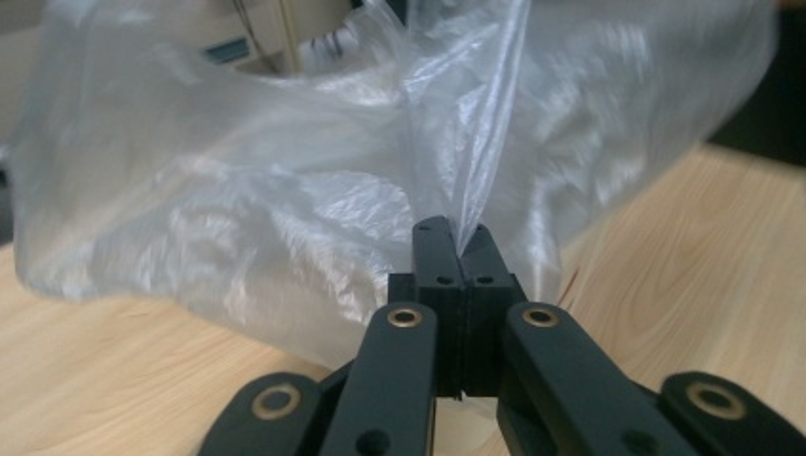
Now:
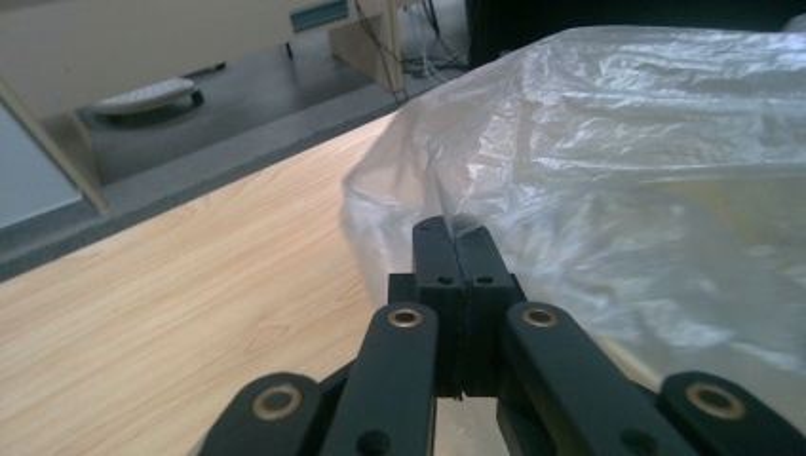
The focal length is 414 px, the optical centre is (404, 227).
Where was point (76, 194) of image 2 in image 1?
out of view
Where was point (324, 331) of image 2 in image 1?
[180, 312]
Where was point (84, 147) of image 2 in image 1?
out of view
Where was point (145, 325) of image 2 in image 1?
[2, 336]
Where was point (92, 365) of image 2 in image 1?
out of view
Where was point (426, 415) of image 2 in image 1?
on the gripper
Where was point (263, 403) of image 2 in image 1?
on the gripper
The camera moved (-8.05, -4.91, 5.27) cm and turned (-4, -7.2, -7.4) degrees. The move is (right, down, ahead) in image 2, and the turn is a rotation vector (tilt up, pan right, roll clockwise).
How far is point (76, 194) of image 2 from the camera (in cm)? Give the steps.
Match in image 1: out of view, so can't triangulate
Depth ≈ 124.6 cm
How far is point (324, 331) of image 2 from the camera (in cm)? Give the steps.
Match in image 1: (180, 312)
Lens distortion: small
Corrected for the turn = (180, 312) rotated by (4, 7.2, 7.4) degrees = (238, 254)
Shift in x = 238 − 324 = -86 px
Pixels from centre = 238 − 404 = -166 px
Depth = (focal length × move right − pixels from centre × move ahead) / shift = (414 × (-8.05) − (-166) × 5.27) / (-86) = (-3332.7 − (-874.82)) / (-86) = -2457.88 / (-86) = 28.6 cm
